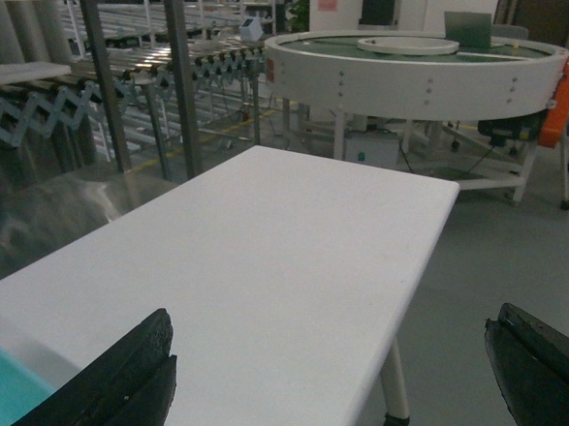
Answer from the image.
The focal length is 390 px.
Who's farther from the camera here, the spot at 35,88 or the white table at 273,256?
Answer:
The spot at 35,88
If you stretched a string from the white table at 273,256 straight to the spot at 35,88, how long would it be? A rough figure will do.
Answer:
141 centimeters
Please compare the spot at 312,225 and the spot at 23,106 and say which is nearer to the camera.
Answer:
The spot at 312,225
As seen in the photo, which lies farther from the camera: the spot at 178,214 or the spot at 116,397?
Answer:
The spot at 178,214
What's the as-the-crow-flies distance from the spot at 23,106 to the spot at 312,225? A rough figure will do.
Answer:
131 centimeters
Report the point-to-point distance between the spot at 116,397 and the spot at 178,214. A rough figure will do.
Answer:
62 centimeters
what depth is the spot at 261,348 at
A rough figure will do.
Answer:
41 centimeters
